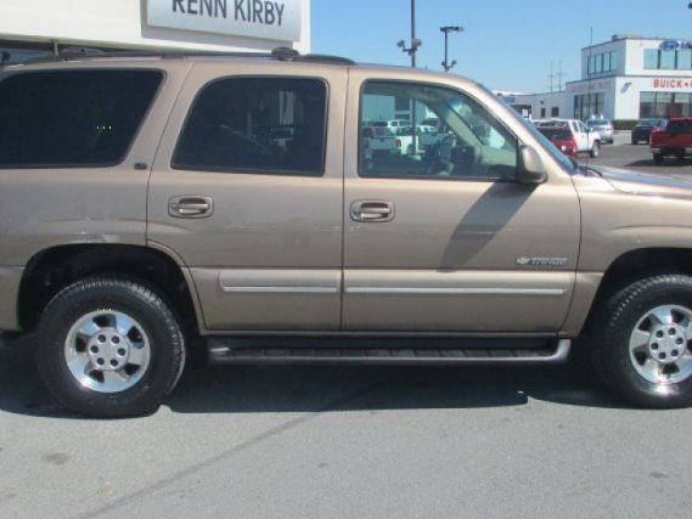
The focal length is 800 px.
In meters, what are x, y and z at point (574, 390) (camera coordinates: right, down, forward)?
(1.45, 0.83, 5.09)

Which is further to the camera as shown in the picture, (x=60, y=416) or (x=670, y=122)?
(x=670, y=122)

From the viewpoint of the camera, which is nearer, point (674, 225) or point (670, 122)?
point (674, 225)

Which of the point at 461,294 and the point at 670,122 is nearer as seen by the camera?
the point at 461,294

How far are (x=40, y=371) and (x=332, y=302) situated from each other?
1705 mm

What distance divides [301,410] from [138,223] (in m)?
1.46

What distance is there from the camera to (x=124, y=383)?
4588 mm

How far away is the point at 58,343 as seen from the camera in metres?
4.50

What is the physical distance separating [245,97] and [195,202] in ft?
2.23

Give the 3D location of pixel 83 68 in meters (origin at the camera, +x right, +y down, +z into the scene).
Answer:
(-1.52, -1.10, 4.60)

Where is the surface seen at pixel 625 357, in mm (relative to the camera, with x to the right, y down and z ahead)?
(1615, 568, 4645)

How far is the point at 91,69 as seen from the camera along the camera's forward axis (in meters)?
4.60

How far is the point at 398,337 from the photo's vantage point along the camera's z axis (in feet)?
15.1

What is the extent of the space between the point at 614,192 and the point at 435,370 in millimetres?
1802

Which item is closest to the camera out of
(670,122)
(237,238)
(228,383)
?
(237,238)

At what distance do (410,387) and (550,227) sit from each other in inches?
56.1

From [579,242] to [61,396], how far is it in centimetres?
306

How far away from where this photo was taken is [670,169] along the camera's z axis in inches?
1178

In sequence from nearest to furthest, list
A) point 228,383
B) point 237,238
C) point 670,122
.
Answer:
point 237,238 < point 228,383 < point 670,122

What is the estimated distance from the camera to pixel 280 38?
18138mm

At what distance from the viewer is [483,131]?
15.1 feet

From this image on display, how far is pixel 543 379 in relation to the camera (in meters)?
5.32

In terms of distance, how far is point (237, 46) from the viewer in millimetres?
17356
